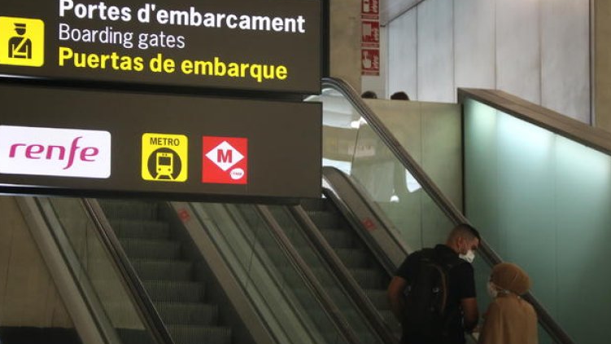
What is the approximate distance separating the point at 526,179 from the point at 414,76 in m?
10.3

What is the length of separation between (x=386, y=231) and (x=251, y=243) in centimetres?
177

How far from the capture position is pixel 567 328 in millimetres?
10866

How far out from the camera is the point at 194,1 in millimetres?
6605

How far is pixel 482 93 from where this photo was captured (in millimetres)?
14921

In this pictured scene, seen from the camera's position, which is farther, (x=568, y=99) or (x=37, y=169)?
(x=568, y=99)

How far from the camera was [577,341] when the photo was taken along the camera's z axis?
10.7m

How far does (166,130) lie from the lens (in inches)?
252

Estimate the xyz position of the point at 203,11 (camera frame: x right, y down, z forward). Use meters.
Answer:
(-0.43, -0.68, 6.59)

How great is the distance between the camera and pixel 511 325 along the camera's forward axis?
918cm

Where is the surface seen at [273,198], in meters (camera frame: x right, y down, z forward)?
(-0.13, 0.11, 6.54)

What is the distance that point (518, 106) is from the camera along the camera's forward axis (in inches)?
546

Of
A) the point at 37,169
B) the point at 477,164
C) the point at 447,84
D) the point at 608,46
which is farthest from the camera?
the point at 447,84

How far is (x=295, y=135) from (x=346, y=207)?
259 inches

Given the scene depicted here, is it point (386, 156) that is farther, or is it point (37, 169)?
point (386, 156)

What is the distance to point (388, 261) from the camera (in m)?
12.2

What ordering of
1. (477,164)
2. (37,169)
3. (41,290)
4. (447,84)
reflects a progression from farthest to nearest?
(447,84) > (477,164) > (41,290) > (37,169)

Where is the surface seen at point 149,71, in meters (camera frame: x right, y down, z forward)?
(-0.65, -0.42, 6.48)

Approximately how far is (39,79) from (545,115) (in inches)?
297

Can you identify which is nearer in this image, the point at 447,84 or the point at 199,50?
the point at 199,50

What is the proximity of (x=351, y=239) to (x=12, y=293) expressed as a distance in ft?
9.20

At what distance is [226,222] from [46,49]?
5.33 m

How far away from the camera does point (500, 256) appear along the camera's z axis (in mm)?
12770
